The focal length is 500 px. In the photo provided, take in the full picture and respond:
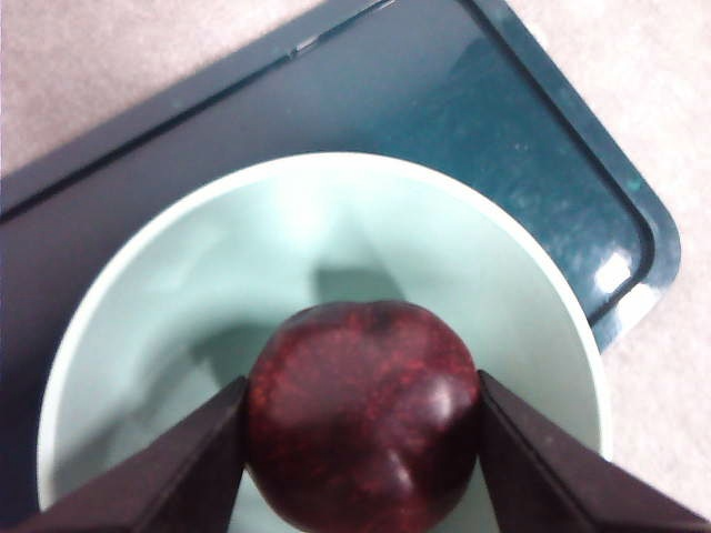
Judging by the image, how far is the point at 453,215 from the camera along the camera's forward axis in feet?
0.425

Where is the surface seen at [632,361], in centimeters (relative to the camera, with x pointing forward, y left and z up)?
(19.2, -10.2, -3.6)

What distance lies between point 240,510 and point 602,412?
10.4 cm

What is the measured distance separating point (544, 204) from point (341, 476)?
0.138 metres

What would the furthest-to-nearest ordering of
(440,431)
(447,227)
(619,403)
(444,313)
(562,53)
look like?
(562,53)
(619,403)
(444,313)
(447,227)
(440,431)

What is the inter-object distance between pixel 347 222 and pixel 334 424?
60 millimetres

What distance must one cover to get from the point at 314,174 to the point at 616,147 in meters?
0.140

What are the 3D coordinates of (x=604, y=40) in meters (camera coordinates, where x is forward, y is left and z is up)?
(0.221, -0.105, 0.099)

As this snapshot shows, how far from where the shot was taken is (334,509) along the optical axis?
0.323 ft

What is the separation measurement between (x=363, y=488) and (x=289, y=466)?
0.051ft

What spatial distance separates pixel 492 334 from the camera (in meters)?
0.143

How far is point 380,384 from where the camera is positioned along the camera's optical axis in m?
0.101

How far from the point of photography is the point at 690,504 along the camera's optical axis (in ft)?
0.610

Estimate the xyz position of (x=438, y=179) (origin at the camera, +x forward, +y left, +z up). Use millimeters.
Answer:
(123, -18, 22)

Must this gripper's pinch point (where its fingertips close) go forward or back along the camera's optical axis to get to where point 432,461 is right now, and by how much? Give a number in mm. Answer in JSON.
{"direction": "back", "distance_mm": 24}

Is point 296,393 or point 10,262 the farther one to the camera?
point 10,262

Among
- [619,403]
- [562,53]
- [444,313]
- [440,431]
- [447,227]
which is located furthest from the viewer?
[562,53]

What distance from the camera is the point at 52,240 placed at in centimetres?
15.6

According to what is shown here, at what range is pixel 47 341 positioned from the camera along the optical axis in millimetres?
150

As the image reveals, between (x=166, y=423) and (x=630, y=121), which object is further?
(x=630, y=121)

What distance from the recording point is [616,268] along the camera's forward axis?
0.195 metres

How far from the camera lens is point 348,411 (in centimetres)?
10.0

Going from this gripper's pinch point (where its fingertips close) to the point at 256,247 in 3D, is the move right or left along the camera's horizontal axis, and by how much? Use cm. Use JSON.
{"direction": "left", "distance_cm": 3.1}

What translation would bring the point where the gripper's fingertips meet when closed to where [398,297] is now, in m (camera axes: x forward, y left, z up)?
(0.043, -0.010, 0.020)

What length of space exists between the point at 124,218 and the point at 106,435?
0.076 m

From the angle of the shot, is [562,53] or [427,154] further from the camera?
[562,53]

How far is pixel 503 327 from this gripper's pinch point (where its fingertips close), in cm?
4.3
